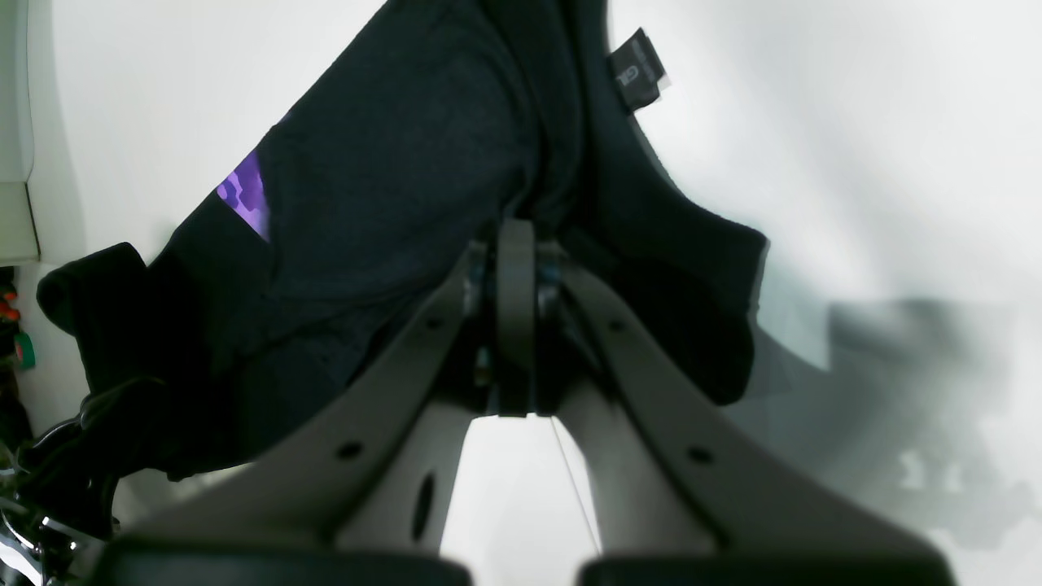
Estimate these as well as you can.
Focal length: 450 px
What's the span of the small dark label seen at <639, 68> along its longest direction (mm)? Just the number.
26

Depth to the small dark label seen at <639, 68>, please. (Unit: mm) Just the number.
174

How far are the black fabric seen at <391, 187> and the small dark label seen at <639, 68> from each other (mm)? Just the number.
130

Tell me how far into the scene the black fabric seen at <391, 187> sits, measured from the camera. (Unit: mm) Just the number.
228

